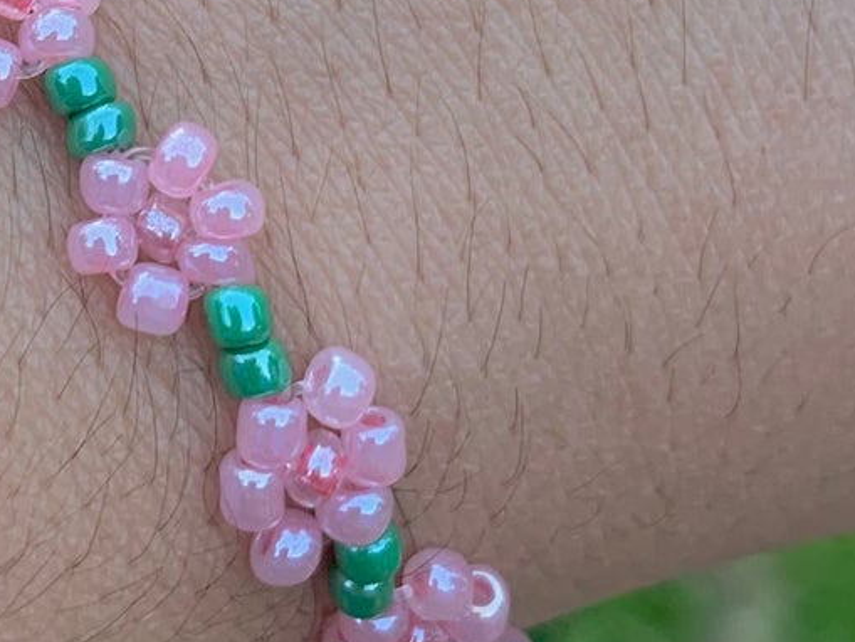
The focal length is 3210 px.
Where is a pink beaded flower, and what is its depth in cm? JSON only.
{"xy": [314, 468], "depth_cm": 13.7}
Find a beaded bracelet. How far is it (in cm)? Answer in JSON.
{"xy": [126, 195], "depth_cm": 13.7}
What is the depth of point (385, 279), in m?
0.141
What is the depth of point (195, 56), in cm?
14.3
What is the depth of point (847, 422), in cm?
14.6
